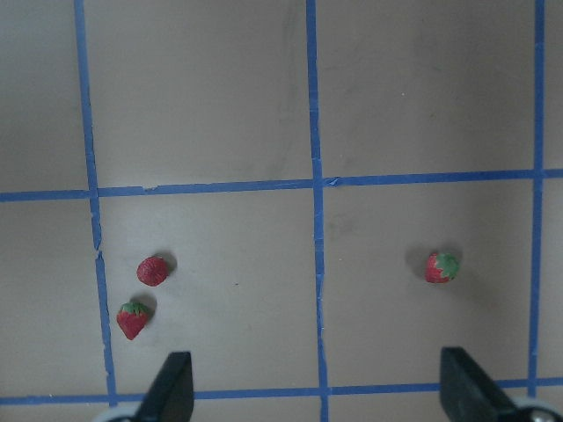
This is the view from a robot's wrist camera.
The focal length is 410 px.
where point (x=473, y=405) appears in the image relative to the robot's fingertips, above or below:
below
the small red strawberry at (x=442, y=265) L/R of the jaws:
right
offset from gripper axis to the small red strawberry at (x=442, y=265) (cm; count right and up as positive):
(15.2, -2.5)
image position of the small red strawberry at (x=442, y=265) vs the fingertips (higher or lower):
higher
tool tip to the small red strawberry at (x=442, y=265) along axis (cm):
26.5
